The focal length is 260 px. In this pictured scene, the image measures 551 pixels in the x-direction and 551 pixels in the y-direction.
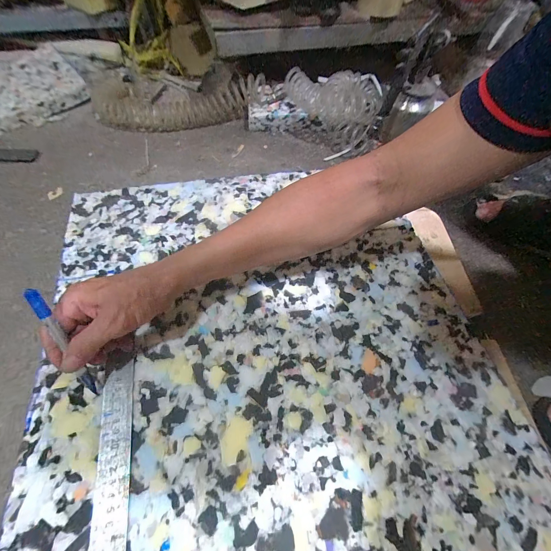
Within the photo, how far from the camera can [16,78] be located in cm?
67.1

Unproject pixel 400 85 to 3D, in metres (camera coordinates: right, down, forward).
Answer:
(0.254, -0.386, 0.538)

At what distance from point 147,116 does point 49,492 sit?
70.3 centimetres

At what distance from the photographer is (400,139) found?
240 millimetres

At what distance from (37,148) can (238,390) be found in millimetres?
708

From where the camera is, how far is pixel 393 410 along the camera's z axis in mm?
281

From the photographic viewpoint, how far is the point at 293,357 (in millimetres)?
303

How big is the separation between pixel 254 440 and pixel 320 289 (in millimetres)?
188

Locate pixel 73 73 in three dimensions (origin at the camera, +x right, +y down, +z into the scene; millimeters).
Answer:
(-503, -503, 660)

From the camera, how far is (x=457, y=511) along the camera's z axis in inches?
9.60

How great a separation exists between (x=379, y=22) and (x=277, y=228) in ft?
2.31

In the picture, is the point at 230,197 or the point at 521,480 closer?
the point at 521,480

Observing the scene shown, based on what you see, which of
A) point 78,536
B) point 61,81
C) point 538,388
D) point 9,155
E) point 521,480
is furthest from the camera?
point 61,81

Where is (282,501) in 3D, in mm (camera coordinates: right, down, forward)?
(6, 205, 240)

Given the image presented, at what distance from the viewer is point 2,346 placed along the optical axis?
1.279 feet

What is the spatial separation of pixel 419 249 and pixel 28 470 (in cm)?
51.3

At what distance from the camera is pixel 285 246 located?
0.27 metres

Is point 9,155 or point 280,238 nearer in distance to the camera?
point 280,238

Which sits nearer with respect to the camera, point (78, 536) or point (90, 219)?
point (78, 536)

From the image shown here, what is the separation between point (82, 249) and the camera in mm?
367

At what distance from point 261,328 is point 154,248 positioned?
19.1cm

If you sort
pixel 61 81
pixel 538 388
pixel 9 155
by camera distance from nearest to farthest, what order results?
1. pixel 538 388
2. pixel 9 155
3. pixel 61 81

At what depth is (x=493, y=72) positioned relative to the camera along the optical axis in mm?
190
